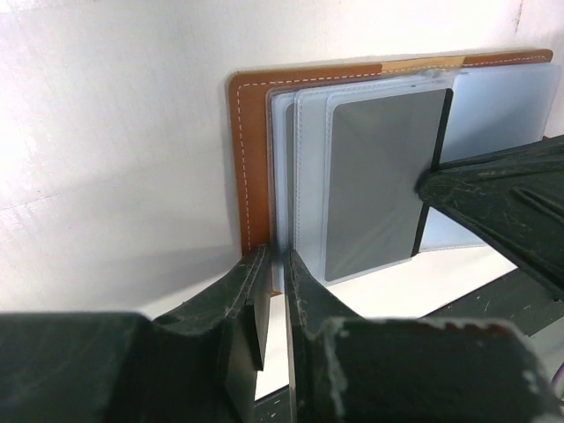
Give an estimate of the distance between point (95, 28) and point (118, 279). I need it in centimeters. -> Measured point to point, point (95, 28) and point (118, 279) are 8.6 cm apart.
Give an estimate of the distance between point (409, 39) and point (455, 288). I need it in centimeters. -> Measured point to point, point (409, 39) and point (455, 288) are 18.8 cm apart.
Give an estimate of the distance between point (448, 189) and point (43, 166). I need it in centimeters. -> Measured point to point, point (448, 189) and point (43, 166) are 14.8 cm apart.
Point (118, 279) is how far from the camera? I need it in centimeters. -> From the viewpoint of this photo, point (118, 279) is 13.2 cm away.
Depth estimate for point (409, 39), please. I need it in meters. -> In camera coordinates, point (409, 39) has a depth of 0.131 m.
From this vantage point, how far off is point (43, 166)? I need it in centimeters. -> Looking through the camera, point (43, 166) is about 10.2 cm away.
